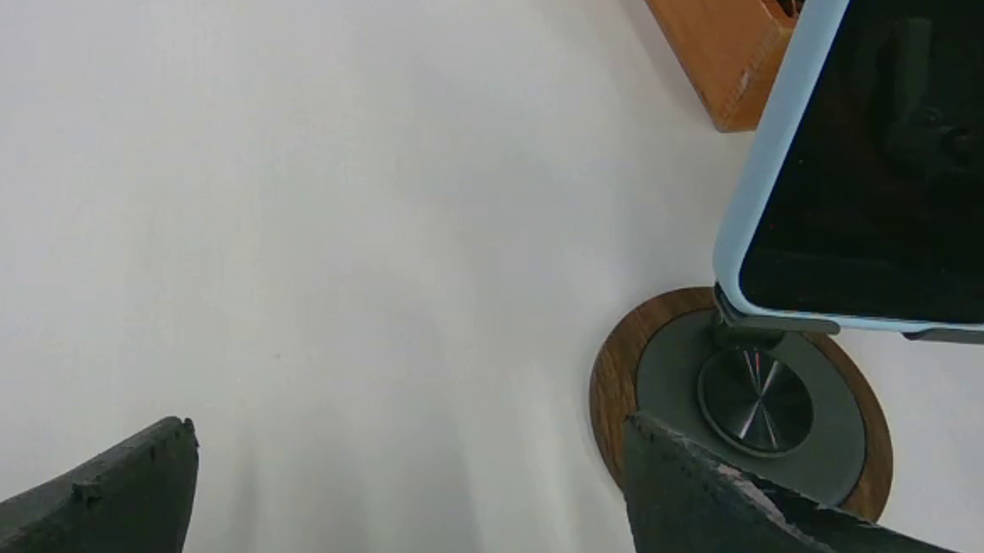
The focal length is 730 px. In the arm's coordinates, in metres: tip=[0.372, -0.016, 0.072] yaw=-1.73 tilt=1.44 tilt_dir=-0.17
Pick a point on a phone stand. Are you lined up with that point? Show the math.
Phone stand: pixel (745, 380)
Spot straight below the gripper: (397, 525)
Gap right in the picture ≈ 0.105 m
Gap up in the picture ≈ 0.042 m
Picture right, in the arm's axes = (cos(yaw), sin(yaw)) = (cos(-1.73), sin(-1.73)) = (-0.159, -0.987)
Picture up, in the arm's axes = (-sin(yaw), cos(yaw)) = (0.987, -0.159)
Move = gap right × picture right + gap up × picture up = 0.105 × (-0.159, -0.987) + 0.042 × (0.987, -0.159) = (0.025, -0.110) m
Target = tip + move = (0.372, -0.016) + (0.025, -0.110) = (0.397, -0.126) m
Length of the move = √(0.025² + (-0.110)²) = 0.113 m
Lined up (within 0.02 m)? 0.113 ≥ 0.02, so no
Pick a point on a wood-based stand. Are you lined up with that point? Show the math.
Wood-based stand: pixel (834, 466)
Spot straight below the gripper: (397, 525)
Gap right in the picture ≈ 0.127 m
Gap up in the picture ≈ 0.016 m
Picture right, in the arm's axes = (cos(yaw), sin(yaw)) = (cos(-1.73), sin(-1.73)) = (-0.159, -0.987)
Picture up, in the arm's axes = (-sin(yaw), cos(yaw)) = (0.987, -0.159)
Move = gap right × picture right + gap up × picture up = 0.127 × (-0.159, -0.987) + 0.016 × (0.987, -0.159) = (-0.004, -0.128) m
Target = tip + move = (0.372, -0.016) + (-0.004, -0.128) = (0.368, -0.144) m
Length of the move = √((-0.004)² + (-0.128)²) = 0.128 m
Lined up (within 0.02 m)? 0.128 ≥ 0.02, so no
